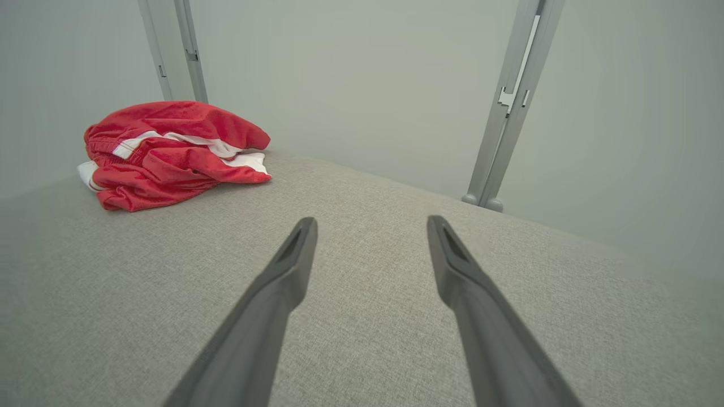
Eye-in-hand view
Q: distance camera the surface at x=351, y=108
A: 70.4 cm
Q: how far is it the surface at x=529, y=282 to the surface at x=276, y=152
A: 43.3 cm
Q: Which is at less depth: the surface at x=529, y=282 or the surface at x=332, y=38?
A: The surface at x=529, y=282
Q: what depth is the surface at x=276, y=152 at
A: 50.9 cm
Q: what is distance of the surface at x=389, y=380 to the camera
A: 18.2 cm
